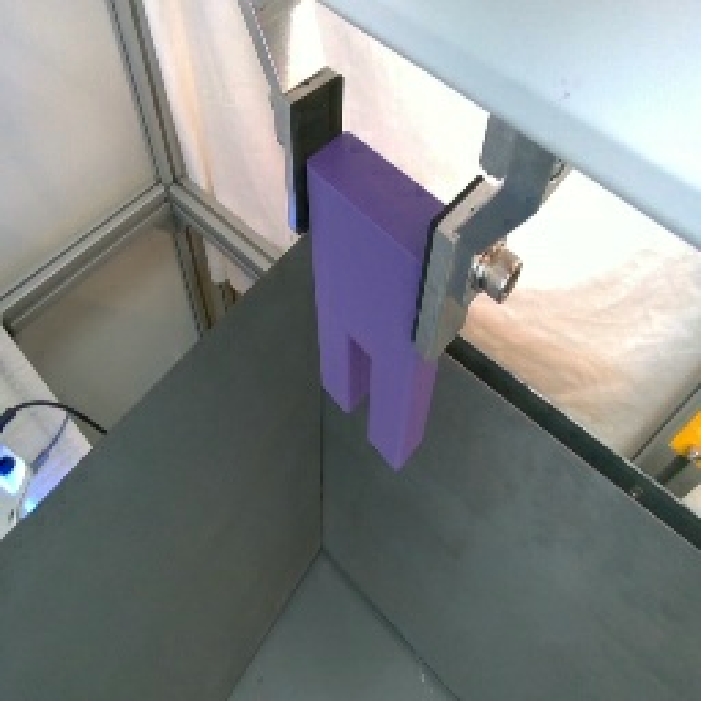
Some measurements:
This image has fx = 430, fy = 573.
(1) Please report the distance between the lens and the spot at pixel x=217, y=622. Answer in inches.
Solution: Roughly 15 inches.
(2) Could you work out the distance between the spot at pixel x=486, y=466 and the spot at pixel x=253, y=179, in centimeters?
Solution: Looks like 47 centimeters.
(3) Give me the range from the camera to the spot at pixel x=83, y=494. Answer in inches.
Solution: It's roughly 13 inches from the lens.
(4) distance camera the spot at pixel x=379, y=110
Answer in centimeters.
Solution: It's roughly 47 centimeters from the lens.
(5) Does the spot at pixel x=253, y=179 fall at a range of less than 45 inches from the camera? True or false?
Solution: True.
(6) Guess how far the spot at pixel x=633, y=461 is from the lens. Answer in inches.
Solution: Somewhere near 18 inches.
